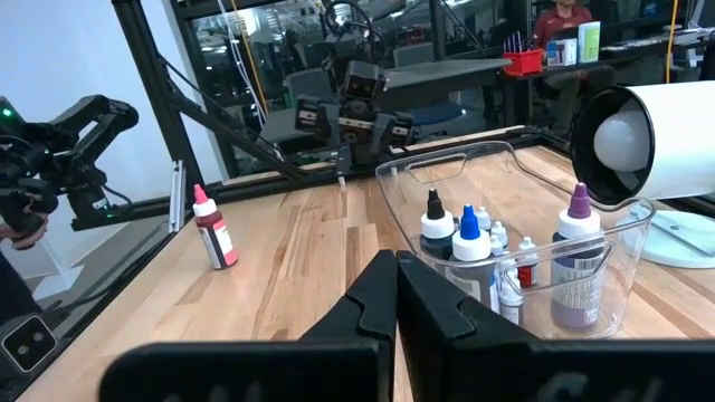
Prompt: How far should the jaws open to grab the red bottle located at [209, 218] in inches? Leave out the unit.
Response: 1.4

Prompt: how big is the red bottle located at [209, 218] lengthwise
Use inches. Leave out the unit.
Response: 4.7

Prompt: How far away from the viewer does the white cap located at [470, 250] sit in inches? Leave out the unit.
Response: 10.5

